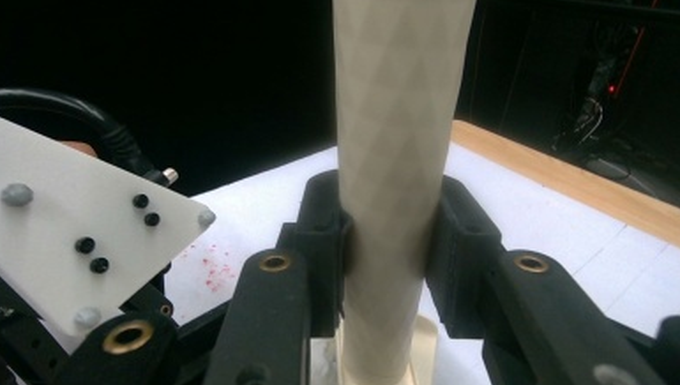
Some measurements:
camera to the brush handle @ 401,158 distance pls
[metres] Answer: 0.074 metres
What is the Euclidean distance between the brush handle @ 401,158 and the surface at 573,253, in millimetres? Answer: 287 millimetres
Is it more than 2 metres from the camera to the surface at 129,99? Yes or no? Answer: no
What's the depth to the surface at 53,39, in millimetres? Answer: 586 millimetres
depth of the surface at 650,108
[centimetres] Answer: 154.0 centimetres
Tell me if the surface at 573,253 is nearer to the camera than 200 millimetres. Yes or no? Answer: no
